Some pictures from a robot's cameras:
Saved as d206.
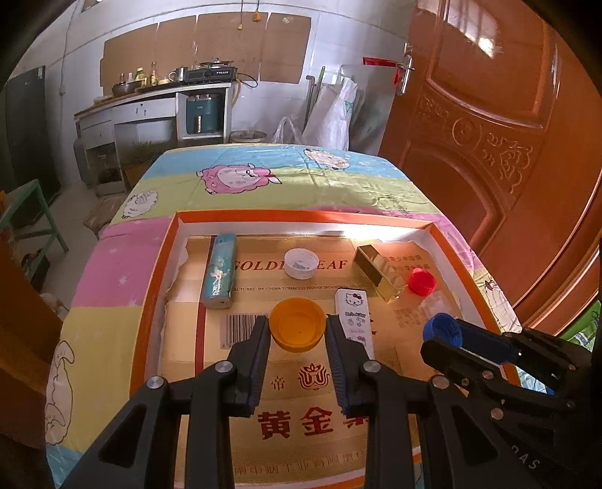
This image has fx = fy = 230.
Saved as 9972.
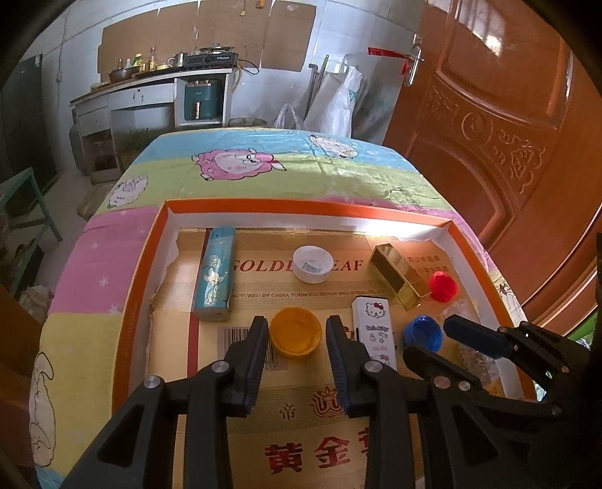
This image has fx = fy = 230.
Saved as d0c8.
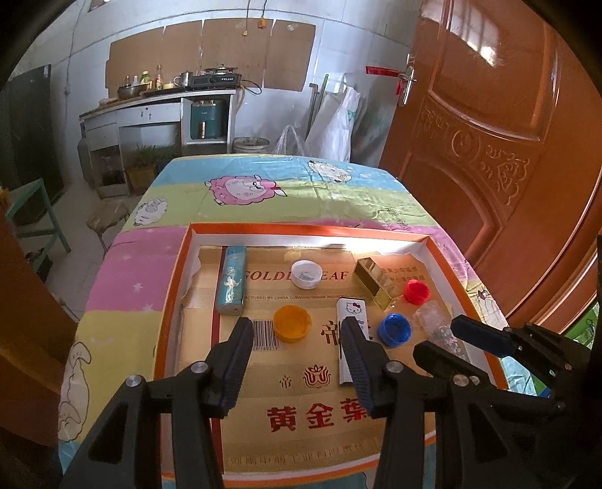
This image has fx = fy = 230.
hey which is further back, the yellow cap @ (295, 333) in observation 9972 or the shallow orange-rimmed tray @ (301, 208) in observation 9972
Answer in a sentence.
As for the yellow cap @ (295, 333) in observation 9972 and the shallow orange-rimmed tray @ (301, 208) in observation 9972, the farther away is the shallow orange-rimmed tray.
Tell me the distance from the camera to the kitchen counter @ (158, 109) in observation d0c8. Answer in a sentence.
Along the camera's viewing axis, the kitchen counter @ (158, 109) in observation d0c8 is 101.0 centimeters out.
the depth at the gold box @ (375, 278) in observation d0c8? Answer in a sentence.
The depth at the gold box @ (375, 278) in observation d0c8 is 22.2 centimeters.
